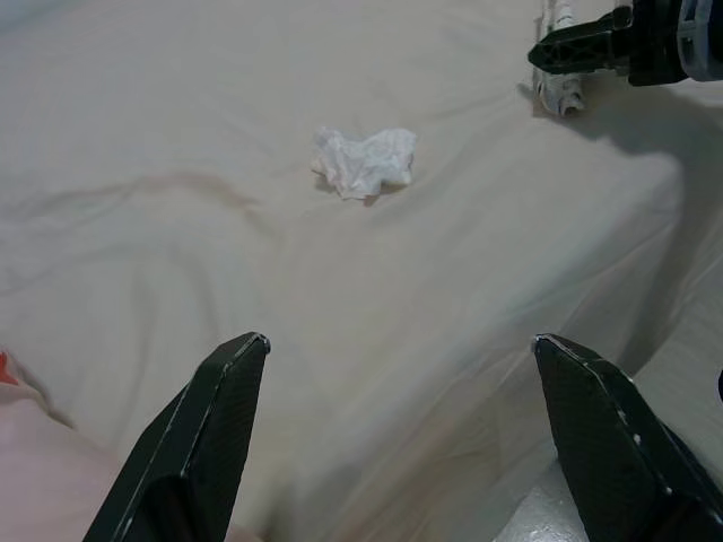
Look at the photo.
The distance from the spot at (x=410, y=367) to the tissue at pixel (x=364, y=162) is one hundred fifty-one millimetres.
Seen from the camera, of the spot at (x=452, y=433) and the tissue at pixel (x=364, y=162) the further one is the tissue at pixel (x=364, y=162).
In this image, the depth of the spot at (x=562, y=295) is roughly two hundred seventy-six millimetres.
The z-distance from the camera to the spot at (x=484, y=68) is three hundred eighty-six millimetres.
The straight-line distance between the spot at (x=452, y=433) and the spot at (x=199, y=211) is two hundred thirty-seven millimetres.
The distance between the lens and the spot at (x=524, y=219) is two hundred ninety-one millimetres.
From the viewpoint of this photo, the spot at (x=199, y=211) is three hundred forty-eight millimetres away.
